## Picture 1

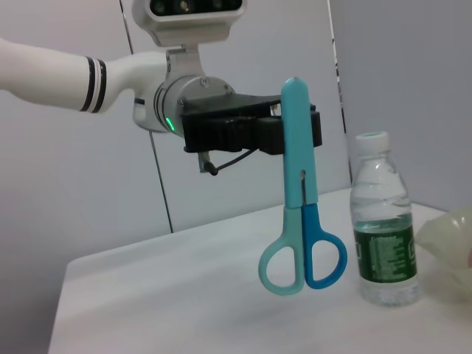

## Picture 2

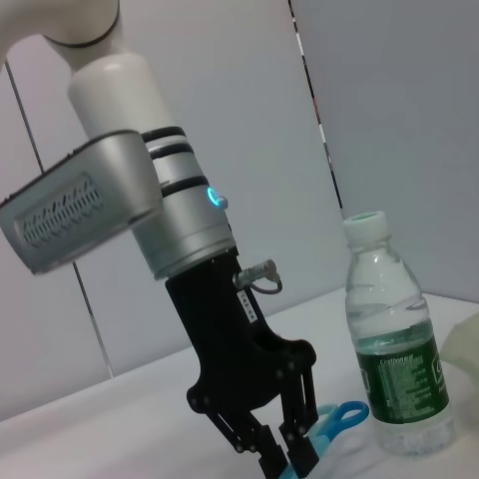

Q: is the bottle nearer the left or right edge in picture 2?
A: right
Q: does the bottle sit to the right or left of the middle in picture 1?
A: right
